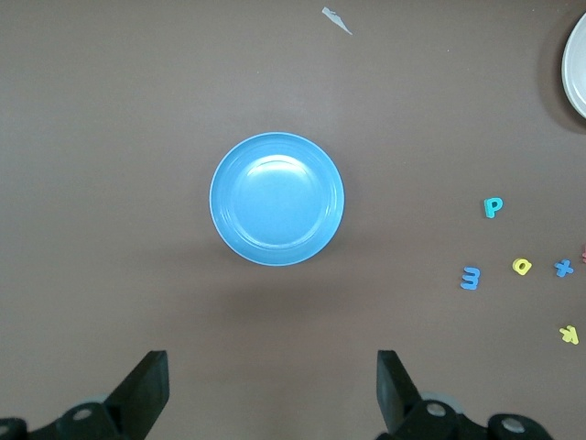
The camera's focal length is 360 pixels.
1. Estimate the distance from the camera to the spot at (404, 415). Report lengths in cm.
11.3 centimeters
2. What's the range from the camera to the spot at (388, 223) in cm?
55.9 centimeters
3. Is the spot at (348, 304) more distant from the camera than 80 centimeters? Answer yes or no.
no
4. The spot at (133, 137) — depth in cm?
52.0 centimeters
